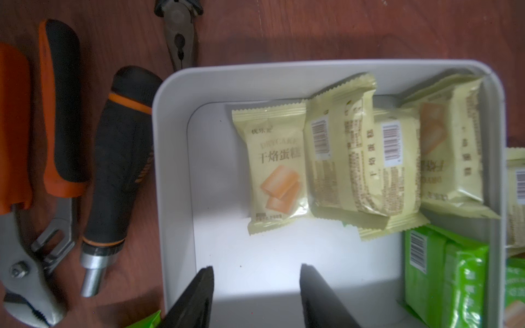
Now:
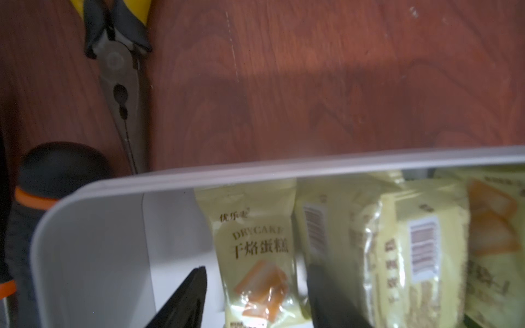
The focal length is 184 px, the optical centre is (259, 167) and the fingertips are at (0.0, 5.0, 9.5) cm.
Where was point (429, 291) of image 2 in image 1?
[396, 175]
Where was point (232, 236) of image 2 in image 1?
[260, 145]
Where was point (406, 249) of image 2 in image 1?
[380, 141]
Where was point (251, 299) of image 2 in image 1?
[272, 195]
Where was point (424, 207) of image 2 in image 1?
[391, 117]
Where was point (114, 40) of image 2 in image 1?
[178, 2]
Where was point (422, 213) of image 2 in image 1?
[390, 119]
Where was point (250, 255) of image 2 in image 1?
[272, 161]
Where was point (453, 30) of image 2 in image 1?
[410, 15]
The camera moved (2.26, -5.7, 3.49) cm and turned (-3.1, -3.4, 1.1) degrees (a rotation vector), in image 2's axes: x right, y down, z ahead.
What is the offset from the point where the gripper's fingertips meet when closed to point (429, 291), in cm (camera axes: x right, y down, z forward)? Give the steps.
Same point in image 1: (396, 175)
Lens distortion: small
Corrected for the turn = (396, 175) rotated by (3.1, 3.4, -1.1) degrees = (414, 162)
Disparity in y = 162 - 291 = -129 px
Pixels from centre = 162 - 167 = -5 px
Depth = (focal length · move down - pixels from centre · move ahead) / disparity = (184 · (-5.7) - (-5) · 3.49) / (-129) = (-1048.8 - (-17.45)) / (-129) = -1031.35 / (-129) = 8.0 cm
Right of the camera ≈ 7.4 cm
Down from the camera ≈ 5.1 cm
Offset = (right, down, depth) - fingertips = (7.4, 5.1, 8.0) - (0.0, 5.0, 9.5) = (7.4, 0.1, -1.5) cm
Is that point where the fingertips would close? no
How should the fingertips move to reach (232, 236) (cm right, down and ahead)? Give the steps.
Same point in image 1: (260, 145)
Lens distortion: small
Corrected for the turn = (260, 145) rotated by (3.1, 3.4, -1.1) degrees = (270, 135)
Disparity in y = 135 - 236 = -101 px
Pixels from centre = 135 - 167 = -32 px
Depth = (focal length · move down - pixels from centre · move ahead) / disparity = (184 · (-5.7) - (-32) · 3.49) / (-101) = (-1048.8 - (-111.68)) / (-101) = -937.12 / (-101) = 9.3 cm
Right of the camera ≈ -1.3 cm
Down from the camera ≈ 3.3 cm
Offset = (right, down, depth) - fingertips = (-1.3, 3.3, 9.3) - (0.0, 5.0, 9.5) = (-1.3, -1.7, -0.2) cm
Is that point where the fingertips would close? maybe
